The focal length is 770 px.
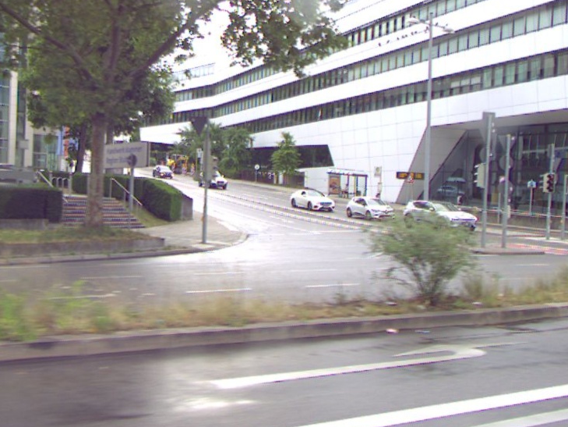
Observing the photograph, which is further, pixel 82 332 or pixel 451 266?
pixel 451 266

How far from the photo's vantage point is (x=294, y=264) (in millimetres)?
20712

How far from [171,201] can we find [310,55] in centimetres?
1704

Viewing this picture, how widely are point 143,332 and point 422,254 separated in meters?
5.15

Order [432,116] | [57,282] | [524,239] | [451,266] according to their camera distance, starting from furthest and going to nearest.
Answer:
[432,116] > [524,239] > [451,266] > [57,282]

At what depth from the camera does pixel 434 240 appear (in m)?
11.9

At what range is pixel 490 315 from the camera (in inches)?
471

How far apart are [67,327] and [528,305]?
7646mm

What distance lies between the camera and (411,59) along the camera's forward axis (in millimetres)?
77874

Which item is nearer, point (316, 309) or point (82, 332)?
point (82, 332)

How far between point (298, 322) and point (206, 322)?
1230 millimetres

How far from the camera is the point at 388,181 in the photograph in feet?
274

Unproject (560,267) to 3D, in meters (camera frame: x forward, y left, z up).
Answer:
(15.67, -5.02, -0.98)

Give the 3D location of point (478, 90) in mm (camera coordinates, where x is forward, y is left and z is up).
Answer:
(70258, -16037, 10020)

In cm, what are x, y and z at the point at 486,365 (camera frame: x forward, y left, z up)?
(817, -195, -145)

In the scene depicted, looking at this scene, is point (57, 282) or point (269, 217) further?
point (269, 217)

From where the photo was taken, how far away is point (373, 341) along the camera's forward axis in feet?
31.1

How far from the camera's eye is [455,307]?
11656mm

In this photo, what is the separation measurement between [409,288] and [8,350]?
6608mm

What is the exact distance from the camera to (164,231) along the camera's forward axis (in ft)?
101

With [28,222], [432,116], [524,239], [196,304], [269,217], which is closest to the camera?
[196,304]

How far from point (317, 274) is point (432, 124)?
62.4 m

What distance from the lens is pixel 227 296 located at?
31.8 feet
